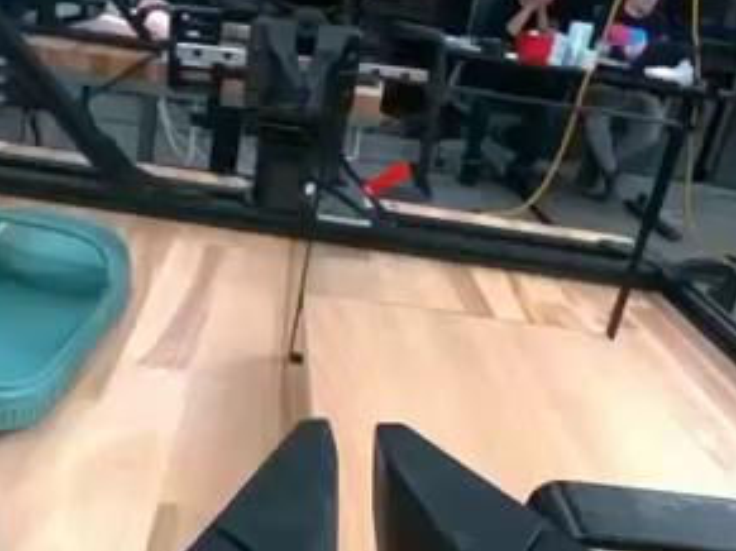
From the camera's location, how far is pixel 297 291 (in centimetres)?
63.3

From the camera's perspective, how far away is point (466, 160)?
190.20 inches

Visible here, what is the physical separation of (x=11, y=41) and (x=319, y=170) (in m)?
0.28

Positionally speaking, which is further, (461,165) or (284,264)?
(461,165)

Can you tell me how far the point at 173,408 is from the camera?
0.44 meters

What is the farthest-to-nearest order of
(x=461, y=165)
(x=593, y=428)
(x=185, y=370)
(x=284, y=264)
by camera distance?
1. (x=461, y=165)
2. (x=284, y=264)
3. (x=185, y=370)
4. (x=593, y=428)

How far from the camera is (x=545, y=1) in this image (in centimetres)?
452.4

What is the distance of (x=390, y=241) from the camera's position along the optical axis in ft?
2.49

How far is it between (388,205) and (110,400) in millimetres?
441

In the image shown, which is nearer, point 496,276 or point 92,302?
point 92,302

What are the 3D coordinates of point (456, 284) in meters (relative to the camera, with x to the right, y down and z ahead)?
(0.074, 0.008, 0.718)

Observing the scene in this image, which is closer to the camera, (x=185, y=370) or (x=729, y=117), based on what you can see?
(x=185, y=370)

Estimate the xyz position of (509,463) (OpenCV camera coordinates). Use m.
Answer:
(0.063, 0.085, 0.377)

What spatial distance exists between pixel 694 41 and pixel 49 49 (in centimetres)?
402.7

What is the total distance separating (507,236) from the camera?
82.6 centimetres

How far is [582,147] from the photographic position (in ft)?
16.30

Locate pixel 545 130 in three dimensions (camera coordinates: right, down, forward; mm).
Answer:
(991, -823, 4844)

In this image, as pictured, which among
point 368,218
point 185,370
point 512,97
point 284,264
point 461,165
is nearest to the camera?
point 185,370

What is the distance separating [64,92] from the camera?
69.9 cm

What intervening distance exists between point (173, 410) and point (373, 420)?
0.12 meters

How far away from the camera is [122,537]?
33.8 cm

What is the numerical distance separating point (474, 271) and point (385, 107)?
0.20 metres

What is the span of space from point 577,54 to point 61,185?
401.6 cm
